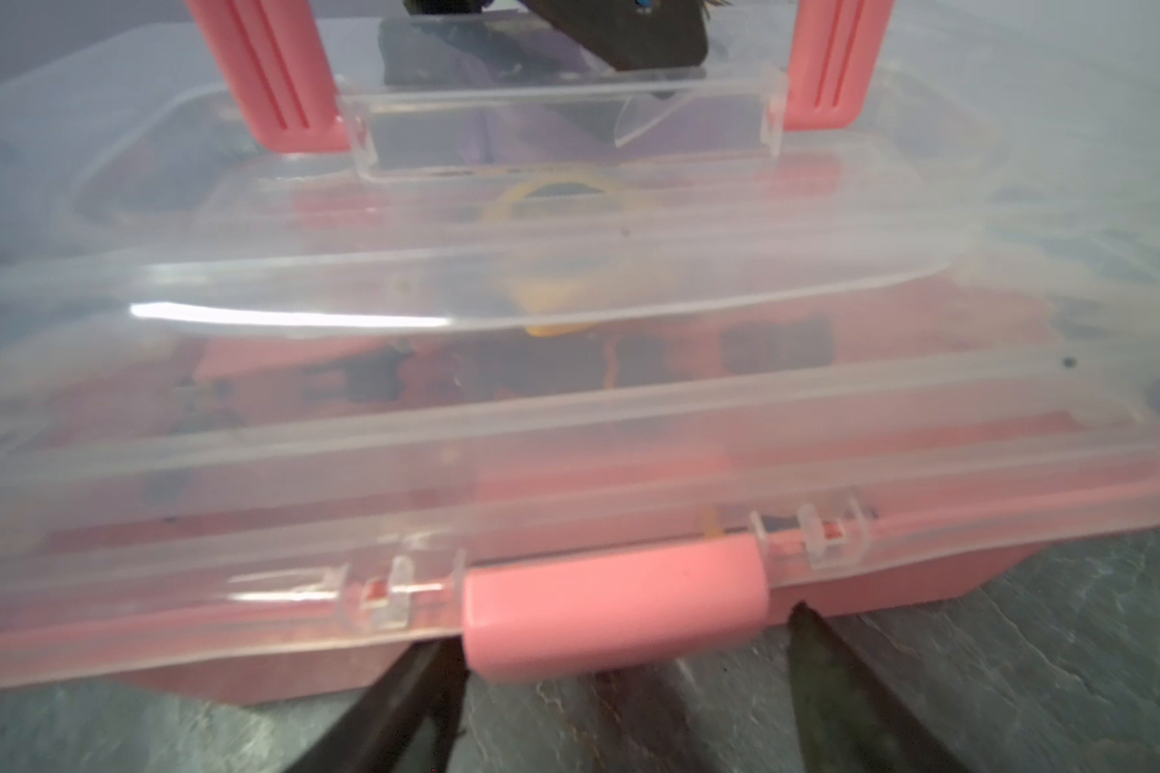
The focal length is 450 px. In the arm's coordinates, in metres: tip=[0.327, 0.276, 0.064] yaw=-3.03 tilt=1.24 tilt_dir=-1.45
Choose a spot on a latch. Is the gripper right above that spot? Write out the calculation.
Latch: at (604, 592)
Spot straight below the gripper: (624, 641)
Gap right in the image ~ -0.003 m
Gap up in the image ~ -0.002 m
Image right, in the arm's axes = (cos(yaw), sin(yaw)) = (cos(-3.03), sin(-3.03)) = (-0.994, -0.111)
Image up, in the arm's axes = (-sin(yaw), cos(yaw)) = (0.111, -0.994)
Move = gap right * image right + gap up * image up = -0.003 * (-0.994, -0.111) + (-0.002) * (0.111, -0.994) = (0.003, 0.002) m
New position = tip + move = (0.327, 0.276) + (0.003, 0.002) = (0.330, 0.278) m
Length of the move = sqrt(0.003**2 + 0.002**2) = 0.004 m
Lined up (within 0.02 m)? 0.004 < 0.02, so yes
